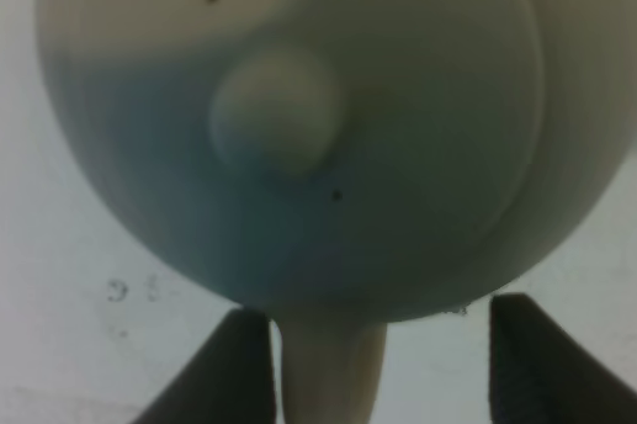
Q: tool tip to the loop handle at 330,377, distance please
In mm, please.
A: 12 millimetres
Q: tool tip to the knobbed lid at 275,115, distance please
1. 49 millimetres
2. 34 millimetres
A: 1
